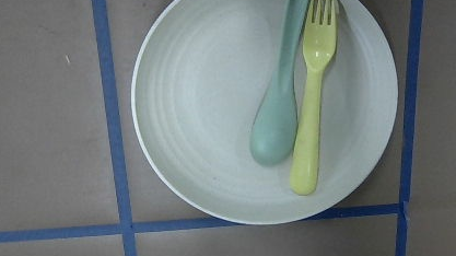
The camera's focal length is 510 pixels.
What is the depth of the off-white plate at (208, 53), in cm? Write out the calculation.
Actual size ≈ 20.6 cm
Edges: (131, 94), (397, 94)
Size in the image = 397 - 131 = 266 px
Depth = focal length · actual size / size in the image = 510 · 20.6 / 266 = 39.5 cm
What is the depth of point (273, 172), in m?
0.434
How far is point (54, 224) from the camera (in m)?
0.421
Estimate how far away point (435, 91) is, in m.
0.428
